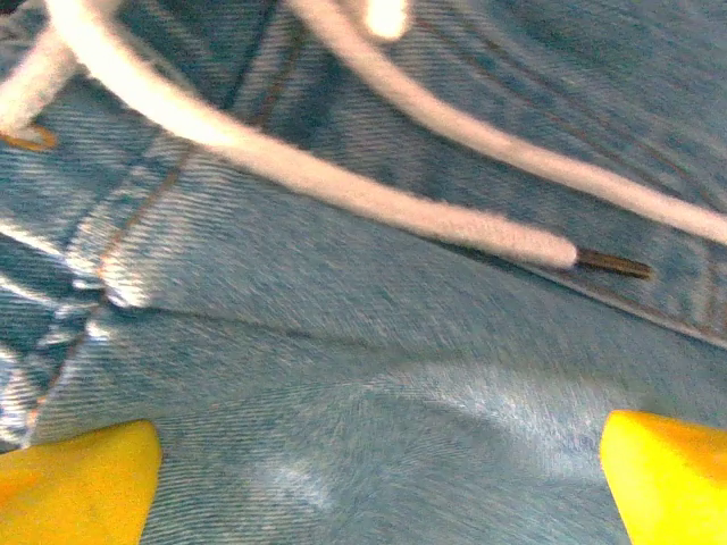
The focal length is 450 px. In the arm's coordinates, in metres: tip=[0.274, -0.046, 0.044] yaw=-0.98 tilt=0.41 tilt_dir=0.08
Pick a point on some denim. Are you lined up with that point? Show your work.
Denim: at (347, 379)
Where the gripper would land: (372, 435)
Gap right in the image ~ -0.006 m
Gap up in the image ~ 0.013 m
Image right, in the arm's axes = (cos(yaw), sin(yaw)) = (cos(-0.98), sin(-0.98)) = (0.557, -0.830)
Image up, in the arm's axes = (-sin(yaw), cos(yaw)) = (0.830, 0.557)
Move = gap right * image right + gap up * image up = -0.006 * (0.557, -0.830) + 0.013 * (0.830, 0.557) = (0.007, 0.012) m
Goal = tip + move = (0.274, -0.046) + (0.007, 0.012) = (0.281, -0.034) m
Length of the move = sqrt(0.007**2 + 0.012**2) = 0.014 m
Lined up (within 0.02 m)? 0.014 < 0.02, so yes
